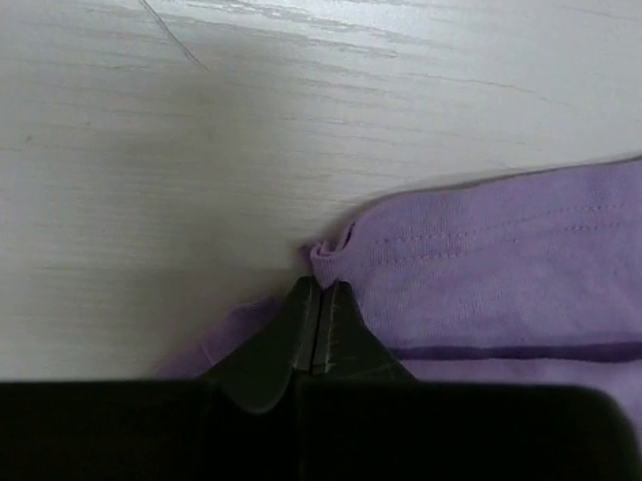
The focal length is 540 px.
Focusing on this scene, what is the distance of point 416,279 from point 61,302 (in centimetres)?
9.7

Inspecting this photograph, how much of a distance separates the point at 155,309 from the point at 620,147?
5.59 inches

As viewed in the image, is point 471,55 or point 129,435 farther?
point 471,55

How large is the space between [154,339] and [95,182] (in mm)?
46

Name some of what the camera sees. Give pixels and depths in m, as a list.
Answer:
- cloth (573, 296): 0.165 m

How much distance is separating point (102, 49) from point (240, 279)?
67 millimetres

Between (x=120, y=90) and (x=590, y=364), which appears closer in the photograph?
(x=120, y=90)

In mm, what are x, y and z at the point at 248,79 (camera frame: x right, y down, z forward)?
(-18, -40, 132)

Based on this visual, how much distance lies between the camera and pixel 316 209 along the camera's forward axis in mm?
146

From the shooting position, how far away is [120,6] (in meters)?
0.12

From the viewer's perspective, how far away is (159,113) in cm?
13.1

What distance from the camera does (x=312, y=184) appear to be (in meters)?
0.14

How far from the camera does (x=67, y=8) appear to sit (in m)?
0.12

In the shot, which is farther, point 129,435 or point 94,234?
point 94,234

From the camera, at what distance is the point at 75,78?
12.6cm

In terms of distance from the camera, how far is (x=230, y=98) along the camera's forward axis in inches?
5.22

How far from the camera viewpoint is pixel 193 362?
153mm

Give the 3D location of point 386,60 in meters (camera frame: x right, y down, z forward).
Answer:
(0.017, -0.046, 0.135)
